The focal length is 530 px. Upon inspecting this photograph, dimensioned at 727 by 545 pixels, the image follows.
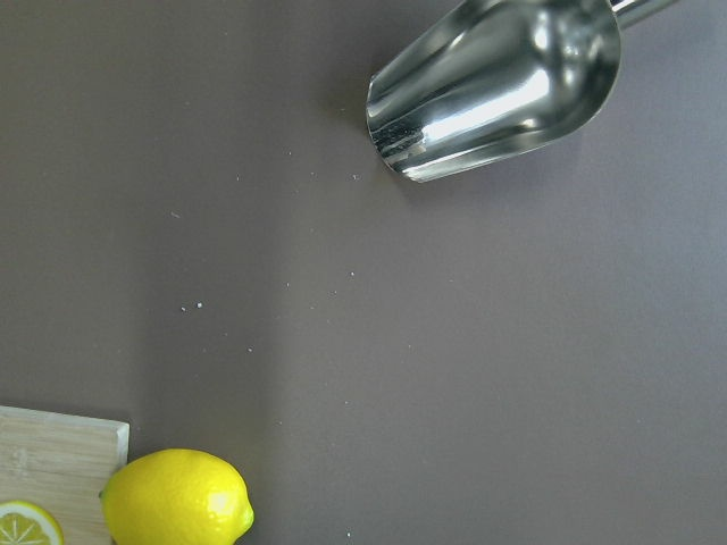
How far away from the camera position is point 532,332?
1.160 feet

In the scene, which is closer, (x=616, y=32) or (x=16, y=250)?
(x=616, y=32)

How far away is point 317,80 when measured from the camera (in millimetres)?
336

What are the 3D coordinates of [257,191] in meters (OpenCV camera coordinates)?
(-0.070, -0.052, 0.342)

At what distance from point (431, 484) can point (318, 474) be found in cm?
7.8

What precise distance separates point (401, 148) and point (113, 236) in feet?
0.642

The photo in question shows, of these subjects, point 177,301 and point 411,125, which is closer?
point 411,125

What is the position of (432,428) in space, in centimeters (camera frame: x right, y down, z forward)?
(4.6, 10.8, 35.9)

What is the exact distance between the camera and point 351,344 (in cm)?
35.2

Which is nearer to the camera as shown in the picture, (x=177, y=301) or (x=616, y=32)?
(x=616, y=32)

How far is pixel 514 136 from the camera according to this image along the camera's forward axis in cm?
31.6

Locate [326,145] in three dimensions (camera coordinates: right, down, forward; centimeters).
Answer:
(-2.5, -8.1, 34.0)

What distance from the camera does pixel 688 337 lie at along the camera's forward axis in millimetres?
356

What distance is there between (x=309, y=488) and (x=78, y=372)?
17.4 cm

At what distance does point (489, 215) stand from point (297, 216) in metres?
0.126

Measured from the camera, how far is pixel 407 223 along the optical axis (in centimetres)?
34.5

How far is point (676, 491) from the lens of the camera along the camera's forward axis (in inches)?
14.38

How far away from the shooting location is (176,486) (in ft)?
1.020

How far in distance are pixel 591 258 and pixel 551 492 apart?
0.538 feet

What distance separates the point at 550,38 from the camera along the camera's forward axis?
0.308m
